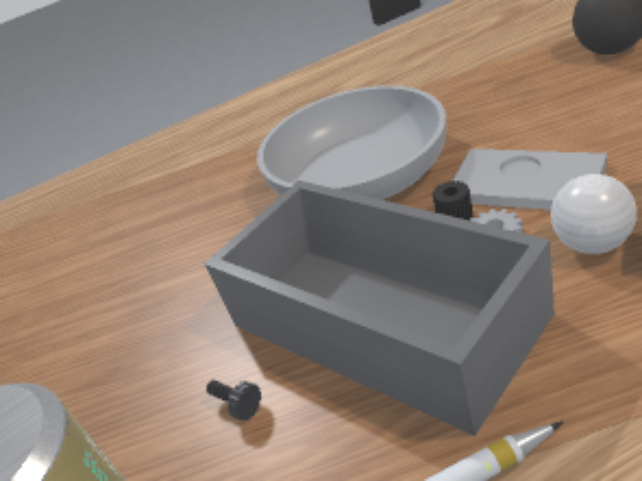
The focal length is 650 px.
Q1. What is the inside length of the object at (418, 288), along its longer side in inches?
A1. 6

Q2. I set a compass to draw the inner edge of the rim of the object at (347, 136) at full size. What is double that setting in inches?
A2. 5

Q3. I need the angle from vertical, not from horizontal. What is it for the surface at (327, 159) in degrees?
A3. 89

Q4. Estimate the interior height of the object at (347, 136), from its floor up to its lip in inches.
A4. 1

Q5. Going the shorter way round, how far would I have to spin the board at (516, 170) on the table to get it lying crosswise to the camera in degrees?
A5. 28

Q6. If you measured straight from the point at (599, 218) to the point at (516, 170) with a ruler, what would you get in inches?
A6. 4

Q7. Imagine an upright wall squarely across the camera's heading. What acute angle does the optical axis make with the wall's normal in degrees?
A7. 36

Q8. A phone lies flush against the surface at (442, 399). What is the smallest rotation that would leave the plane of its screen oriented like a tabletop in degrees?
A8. 90

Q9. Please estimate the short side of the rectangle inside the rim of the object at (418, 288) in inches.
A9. 3

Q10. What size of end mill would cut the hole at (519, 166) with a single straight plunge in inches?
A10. 1

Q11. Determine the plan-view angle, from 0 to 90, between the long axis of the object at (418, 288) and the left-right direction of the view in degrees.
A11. 39

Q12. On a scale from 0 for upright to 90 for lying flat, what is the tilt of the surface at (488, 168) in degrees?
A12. 89

